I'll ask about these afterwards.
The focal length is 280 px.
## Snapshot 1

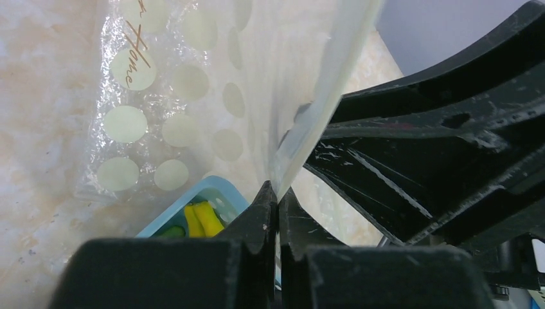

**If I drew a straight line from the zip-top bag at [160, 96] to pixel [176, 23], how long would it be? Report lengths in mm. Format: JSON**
{"answer_mm": 87}

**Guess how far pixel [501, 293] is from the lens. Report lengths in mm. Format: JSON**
{"answer_mm": 293}

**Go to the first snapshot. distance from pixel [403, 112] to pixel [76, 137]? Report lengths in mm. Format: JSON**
{"answer_mm": 248}

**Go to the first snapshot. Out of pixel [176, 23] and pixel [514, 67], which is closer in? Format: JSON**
{"answer": "pixel [514, 67]"}

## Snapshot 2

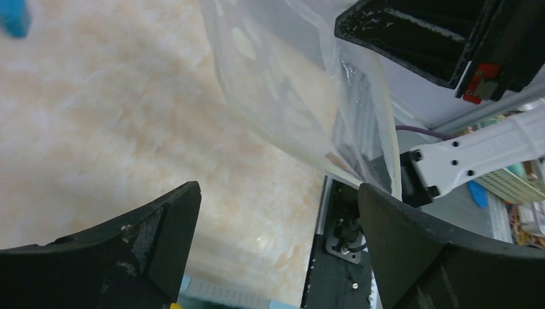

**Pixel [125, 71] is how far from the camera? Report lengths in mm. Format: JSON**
{"answer_mm": 355}

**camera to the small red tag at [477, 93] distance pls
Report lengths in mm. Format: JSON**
{"answer_mm": 118}

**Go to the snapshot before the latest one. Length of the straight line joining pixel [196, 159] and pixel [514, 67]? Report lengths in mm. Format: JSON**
{"answer_mm": 249}

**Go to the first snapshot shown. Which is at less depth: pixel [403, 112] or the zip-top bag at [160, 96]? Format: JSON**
{"answer": "pixel [403, 112]"}

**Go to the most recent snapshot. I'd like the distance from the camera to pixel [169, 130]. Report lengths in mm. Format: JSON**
{"answer_mm": 358}

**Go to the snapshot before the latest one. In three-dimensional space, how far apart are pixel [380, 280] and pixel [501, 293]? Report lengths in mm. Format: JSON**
{"answer_mm": 372}

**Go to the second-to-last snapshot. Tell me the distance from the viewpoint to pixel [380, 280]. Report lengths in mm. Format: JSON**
{"answer_mm": 31}

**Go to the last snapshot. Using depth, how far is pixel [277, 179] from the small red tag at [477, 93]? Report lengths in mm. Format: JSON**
{"answer_mm": 317}

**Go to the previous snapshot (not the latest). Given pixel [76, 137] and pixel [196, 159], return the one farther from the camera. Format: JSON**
{"answer": "pixel [196, 159]"}

